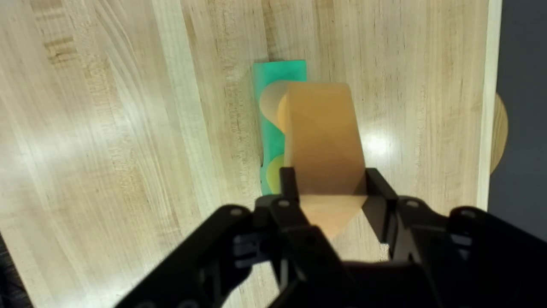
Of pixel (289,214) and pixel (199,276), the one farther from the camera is pixel (289,214).
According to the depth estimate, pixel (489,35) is 14.9 in from the camera.
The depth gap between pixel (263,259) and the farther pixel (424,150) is 11.3 in.
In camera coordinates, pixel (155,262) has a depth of 14.9 in.
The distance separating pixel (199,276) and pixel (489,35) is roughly 17.4 in.
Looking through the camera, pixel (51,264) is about 13.9 in away.
